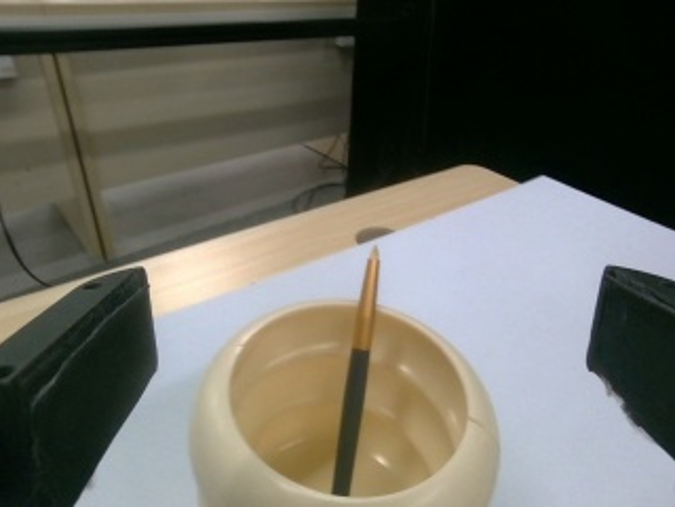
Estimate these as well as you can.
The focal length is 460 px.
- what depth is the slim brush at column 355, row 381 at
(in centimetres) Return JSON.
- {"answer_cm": 17.2}
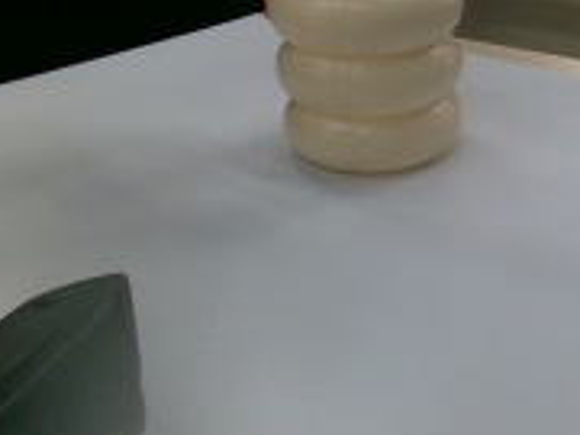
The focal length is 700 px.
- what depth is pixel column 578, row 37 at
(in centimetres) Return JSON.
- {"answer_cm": 157.5}
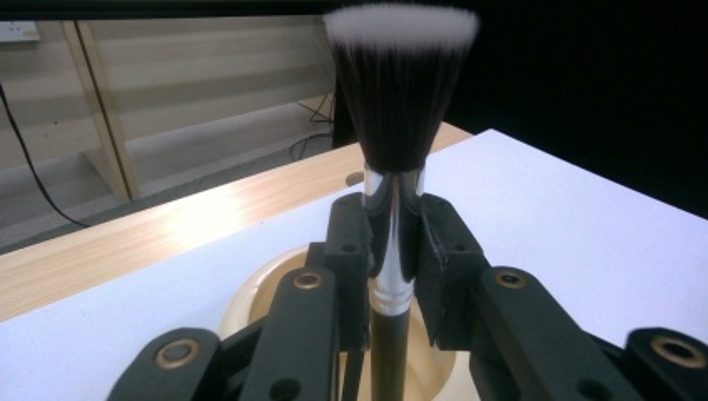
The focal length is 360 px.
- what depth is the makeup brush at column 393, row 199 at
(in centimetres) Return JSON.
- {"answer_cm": 8.5}
